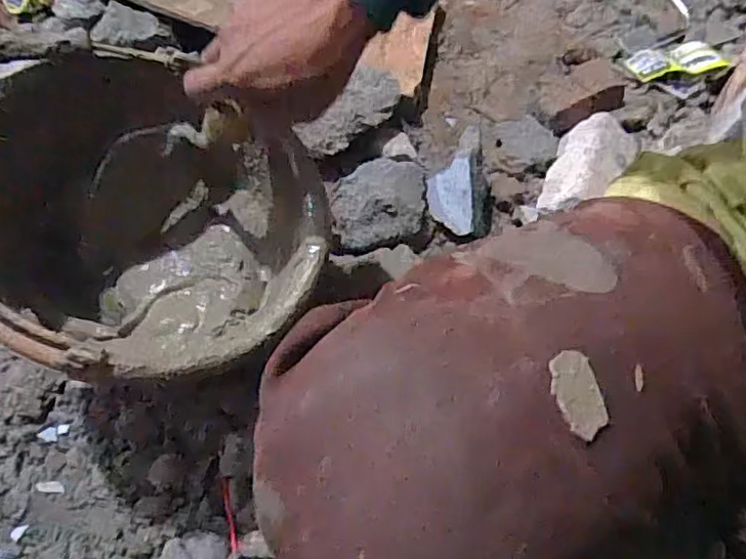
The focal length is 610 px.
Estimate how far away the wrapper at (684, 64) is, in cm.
82.5
